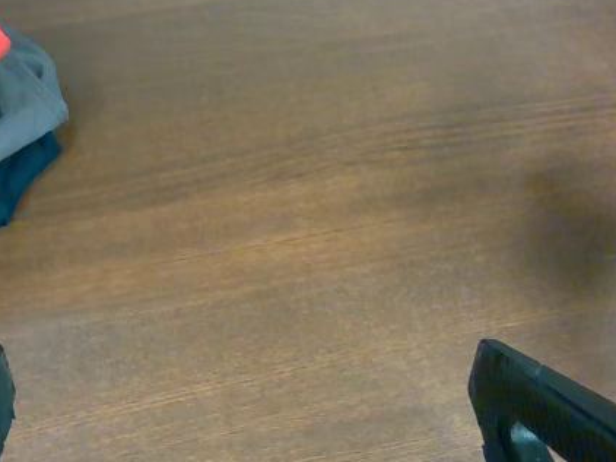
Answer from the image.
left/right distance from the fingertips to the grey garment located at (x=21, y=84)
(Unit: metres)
left by 0.203

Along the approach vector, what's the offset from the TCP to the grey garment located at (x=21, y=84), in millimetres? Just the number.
358

